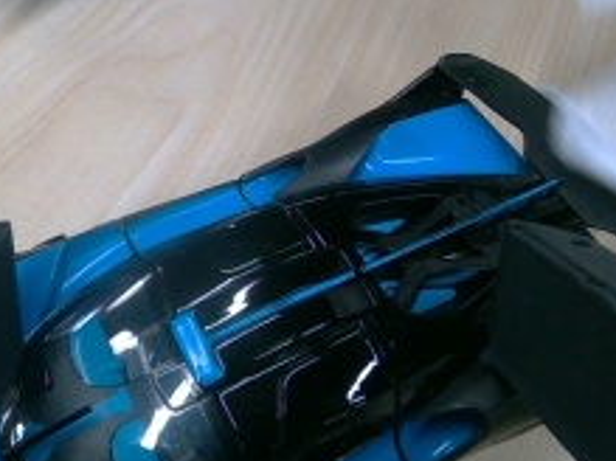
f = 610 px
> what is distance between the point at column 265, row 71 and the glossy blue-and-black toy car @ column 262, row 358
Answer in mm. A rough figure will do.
about 97 millimeters
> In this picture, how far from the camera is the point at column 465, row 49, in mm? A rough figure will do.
about 187 millimeters
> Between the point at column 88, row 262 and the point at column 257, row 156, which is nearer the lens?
the point at column 88, row 262
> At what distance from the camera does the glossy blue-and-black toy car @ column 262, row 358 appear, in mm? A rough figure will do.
about 93 millimeters
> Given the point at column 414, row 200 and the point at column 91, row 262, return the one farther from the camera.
the point at column 414, row 200
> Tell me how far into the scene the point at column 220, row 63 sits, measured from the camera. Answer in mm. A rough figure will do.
about 165 millimeters
